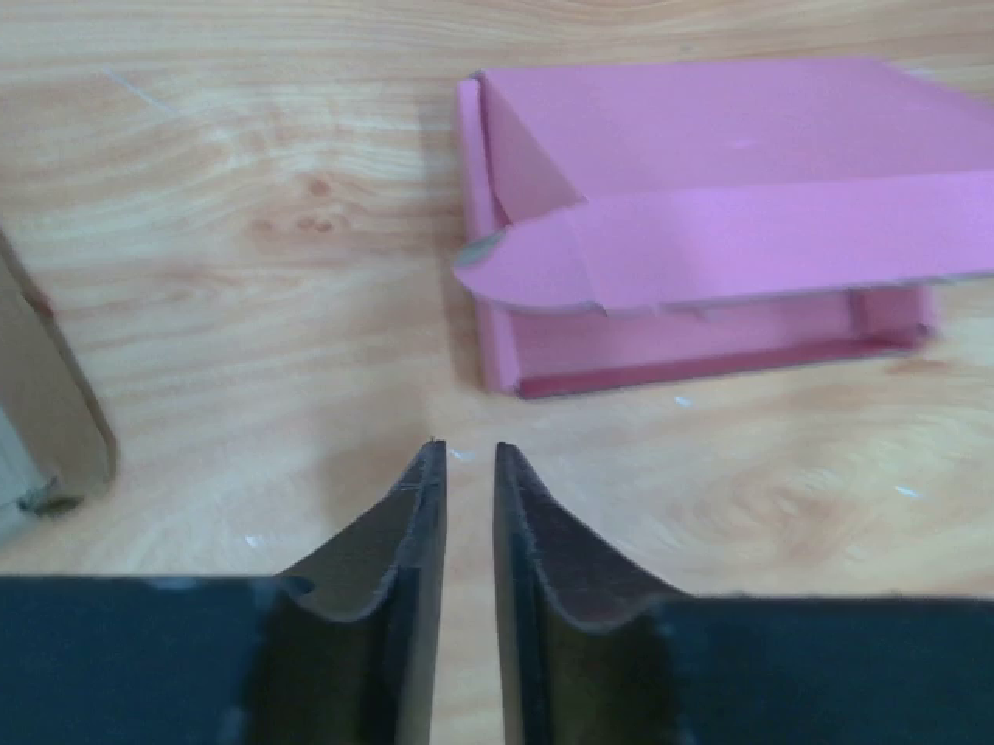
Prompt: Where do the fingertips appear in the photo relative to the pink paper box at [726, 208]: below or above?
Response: below

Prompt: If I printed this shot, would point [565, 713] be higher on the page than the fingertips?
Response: no

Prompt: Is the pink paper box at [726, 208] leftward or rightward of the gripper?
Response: right

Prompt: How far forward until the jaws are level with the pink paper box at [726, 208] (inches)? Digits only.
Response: 0.6

